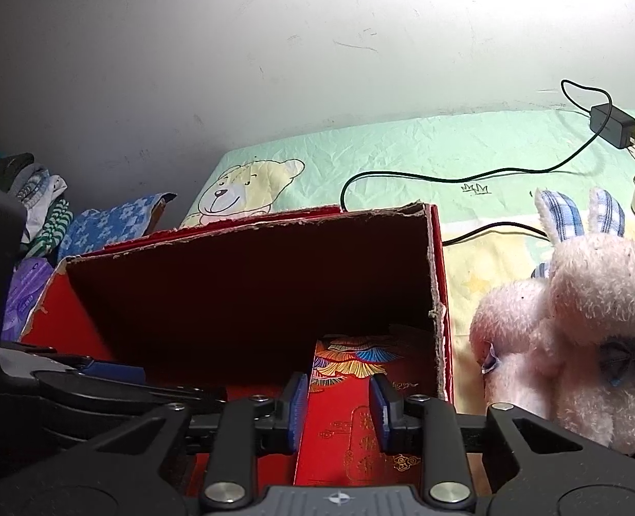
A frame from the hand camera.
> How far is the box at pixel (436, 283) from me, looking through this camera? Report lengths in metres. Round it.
Roughly 0.16 m.
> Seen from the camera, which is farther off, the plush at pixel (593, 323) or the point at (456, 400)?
The point at (456, 400) is further away.
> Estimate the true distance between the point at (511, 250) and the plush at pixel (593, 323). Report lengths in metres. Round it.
roughly 0.20 m
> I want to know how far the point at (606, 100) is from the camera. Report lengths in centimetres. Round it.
Somewhere near 45 cm.
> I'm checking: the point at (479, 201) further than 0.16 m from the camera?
yes
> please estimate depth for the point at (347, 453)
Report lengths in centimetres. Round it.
20 cm from the camera.
